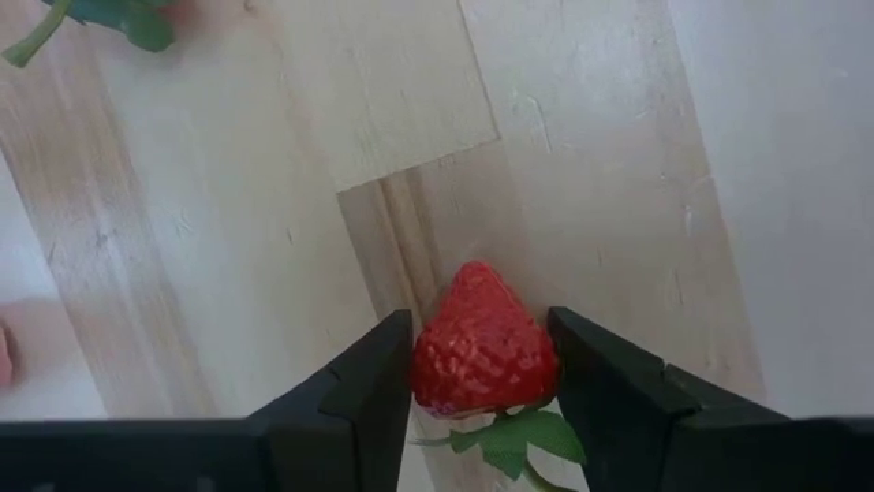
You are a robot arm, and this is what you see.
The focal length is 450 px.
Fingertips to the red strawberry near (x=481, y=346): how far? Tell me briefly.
Right now, the red strawberry near (x=481, y=346) is 0.6 in from the gripper tips.
